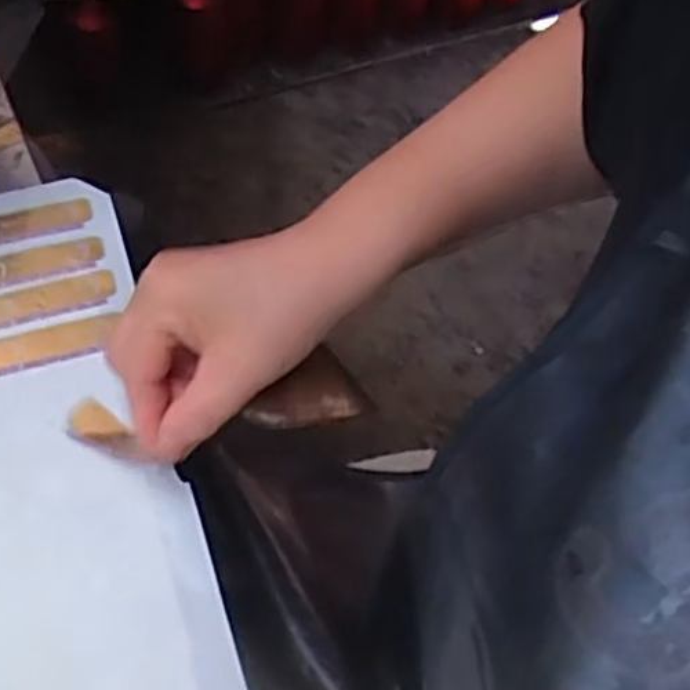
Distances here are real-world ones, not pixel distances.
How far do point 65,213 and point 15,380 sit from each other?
0.113m

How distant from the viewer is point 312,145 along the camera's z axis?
4.338 feet

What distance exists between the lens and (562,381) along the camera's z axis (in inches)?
11.22

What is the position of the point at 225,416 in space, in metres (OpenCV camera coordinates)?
(-0.054, 0.031, 0.395)

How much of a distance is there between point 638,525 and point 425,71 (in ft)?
4.294

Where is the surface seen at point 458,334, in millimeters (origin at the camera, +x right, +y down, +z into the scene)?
(140, -15, 1161)

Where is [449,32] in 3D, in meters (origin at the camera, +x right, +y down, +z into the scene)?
(0.171, -0.534, 1.531)

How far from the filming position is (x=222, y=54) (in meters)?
1.360

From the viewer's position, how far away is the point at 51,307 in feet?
1.565

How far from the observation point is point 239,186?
1294mm

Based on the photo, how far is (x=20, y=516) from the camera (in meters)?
0.416

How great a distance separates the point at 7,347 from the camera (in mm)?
461

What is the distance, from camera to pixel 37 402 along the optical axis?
45.1 centimetres

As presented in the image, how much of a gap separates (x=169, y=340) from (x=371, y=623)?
0.172 meters

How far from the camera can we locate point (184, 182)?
126.6 centimetres
